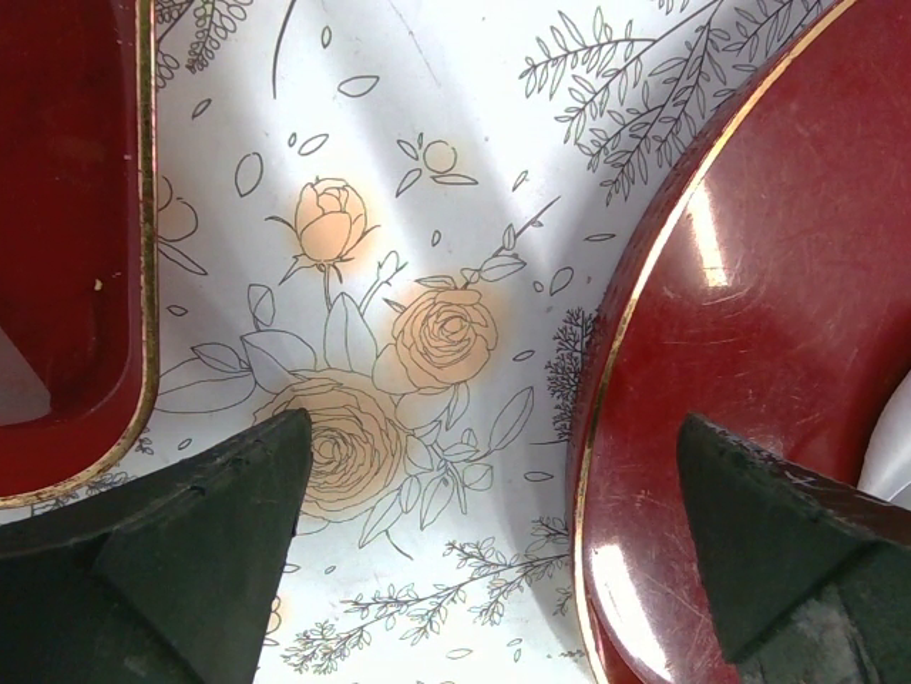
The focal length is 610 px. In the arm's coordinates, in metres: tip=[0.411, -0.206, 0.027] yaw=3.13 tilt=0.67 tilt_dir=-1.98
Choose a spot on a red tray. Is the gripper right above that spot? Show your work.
Red tray: at (22, 96)
Spot straight below the gripper: (471, 404)
Offset right in the picture ≈ -0.090 m
Offset up in the picture ≈ 0.073 m
Picture right, in the arm's axes = (cos(yaw), sin(yaw)) = (cos(3.13), sin(3.13)) = (-1.000, 0.012)
Picture up, in the arm's axes = (-sin(yaw), cos(yaw)) = (-0.012, -1.000)
Move = offset right × picture right + offset up × picture up = -0.090 × (-1.000, 0.012) + 0.073 × (-0.012, -1.000) = (0.089, -0.074) m
Target = tip + move = (0.411, -0.206) + (0.089, -0.074) = (0.500, -0.280) m
Distance to move = √(0.089² + (-0.074)²) = 0.116 m
Lined up (within 0.02 m)? 0.116 ≥ 0.02, so no
